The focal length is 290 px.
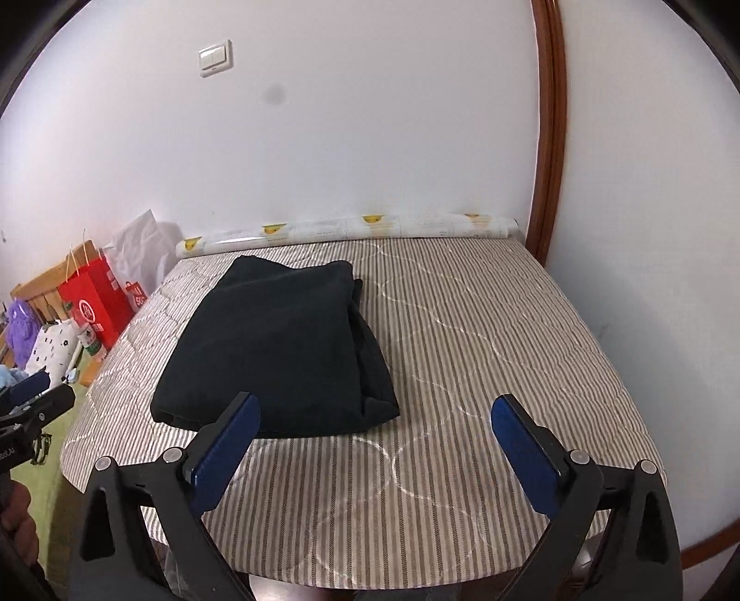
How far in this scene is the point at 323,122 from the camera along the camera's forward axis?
1.705 ft

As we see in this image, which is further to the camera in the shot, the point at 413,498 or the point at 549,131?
the point at 549,131

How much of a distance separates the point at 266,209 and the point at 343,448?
609 millimetres

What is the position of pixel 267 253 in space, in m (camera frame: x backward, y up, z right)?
(-0.630, 0.145, -0.256)

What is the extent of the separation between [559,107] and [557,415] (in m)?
0.636

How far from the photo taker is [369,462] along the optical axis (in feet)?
0.875

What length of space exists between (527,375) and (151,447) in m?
0.503

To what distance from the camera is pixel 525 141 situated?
535 mm

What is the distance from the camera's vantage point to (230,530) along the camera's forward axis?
0.199 meters

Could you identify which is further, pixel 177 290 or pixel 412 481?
pixel 177 290

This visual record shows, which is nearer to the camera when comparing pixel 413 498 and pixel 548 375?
pixel 413 498

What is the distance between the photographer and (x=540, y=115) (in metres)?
0.465

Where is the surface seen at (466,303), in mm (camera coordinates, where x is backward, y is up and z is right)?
(-460, 20, 151)

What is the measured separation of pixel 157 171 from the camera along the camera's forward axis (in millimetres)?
529

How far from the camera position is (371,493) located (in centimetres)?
24.1

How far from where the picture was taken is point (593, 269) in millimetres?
503

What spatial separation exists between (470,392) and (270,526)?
27.1 cm

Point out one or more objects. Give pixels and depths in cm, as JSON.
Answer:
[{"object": "patterned roll", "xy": [347, 229], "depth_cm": 65.1}]
